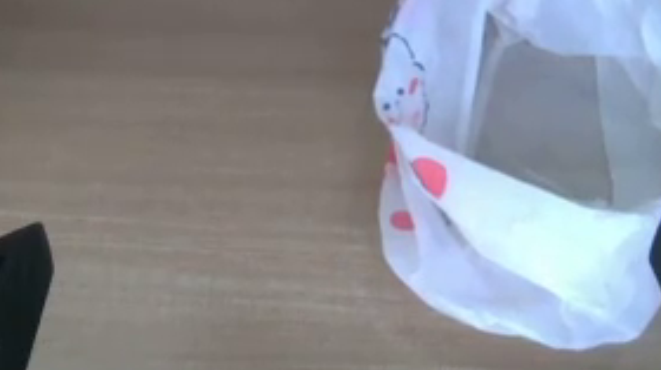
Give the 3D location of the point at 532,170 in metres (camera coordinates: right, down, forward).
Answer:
(0.131, -0.007, 0.539)

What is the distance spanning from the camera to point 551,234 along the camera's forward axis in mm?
409

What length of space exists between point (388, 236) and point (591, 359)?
13.4cm

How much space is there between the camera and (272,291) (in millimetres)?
467

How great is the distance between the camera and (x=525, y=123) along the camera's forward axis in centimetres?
56.5

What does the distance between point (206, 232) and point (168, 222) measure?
0.025 m

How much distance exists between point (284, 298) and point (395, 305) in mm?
66

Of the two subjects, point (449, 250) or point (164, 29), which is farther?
point (164, 29)

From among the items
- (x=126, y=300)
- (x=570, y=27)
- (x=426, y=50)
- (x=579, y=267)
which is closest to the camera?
(x=579, y=267)

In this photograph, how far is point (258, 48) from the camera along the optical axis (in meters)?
0.608

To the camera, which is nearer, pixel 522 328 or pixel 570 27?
pixel 522 328

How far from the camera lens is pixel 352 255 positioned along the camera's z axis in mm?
488

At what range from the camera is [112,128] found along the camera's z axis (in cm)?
54.5

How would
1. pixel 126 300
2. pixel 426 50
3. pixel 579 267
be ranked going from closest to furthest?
pixel 579 267, pixel 126 300, pixel 426 50

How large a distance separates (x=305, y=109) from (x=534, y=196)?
211 millimetres

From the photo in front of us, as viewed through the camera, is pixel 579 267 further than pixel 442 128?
No

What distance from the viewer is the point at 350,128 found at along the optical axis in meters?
0.559

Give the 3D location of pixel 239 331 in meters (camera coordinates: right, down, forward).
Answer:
(-0.054, 0.085, 0.447)

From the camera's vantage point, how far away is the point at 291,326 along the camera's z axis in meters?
0.452

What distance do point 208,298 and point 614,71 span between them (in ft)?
1.082

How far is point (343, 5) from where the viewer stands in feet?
2.119

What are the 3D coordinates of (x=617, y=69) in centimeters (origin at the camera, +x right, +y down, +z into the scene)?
(19.7, -7.8, 58.1)

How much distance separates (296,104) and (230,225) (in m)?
0.116
